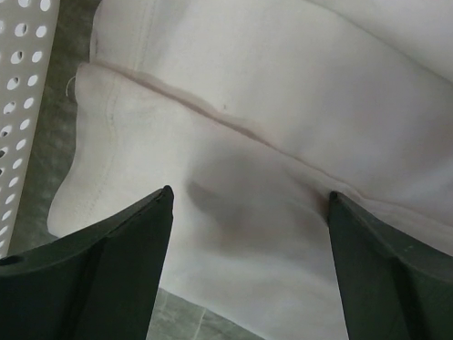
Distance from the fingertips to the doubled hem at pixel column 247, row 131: 3 cm.
